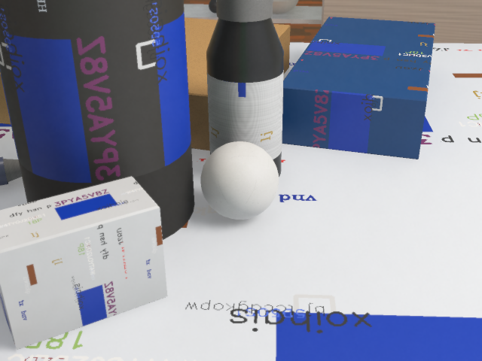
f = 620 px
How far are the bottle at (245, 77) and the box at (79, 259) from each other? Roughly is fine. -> 14 centimeters
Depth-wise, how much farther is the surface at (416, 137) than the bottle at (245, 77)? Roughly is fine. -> 5 centimeters
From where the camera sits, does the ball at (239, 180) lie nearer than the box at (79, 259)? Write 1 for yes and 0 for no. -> 0
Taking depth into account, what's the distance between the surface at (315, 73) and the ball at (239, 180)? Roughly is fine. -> 14 centimeters
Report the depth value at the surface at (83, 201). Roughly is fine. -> 25 centimeters
